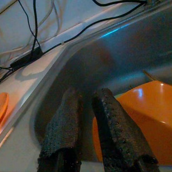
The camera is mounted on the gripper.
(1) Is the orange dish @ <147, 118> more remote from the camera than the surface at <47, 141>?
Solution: Yes.
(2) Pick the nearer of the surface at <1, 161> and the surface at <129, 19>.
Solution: surface at <1, 161>
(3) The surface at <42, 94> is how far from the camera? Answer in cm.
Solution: 26.4
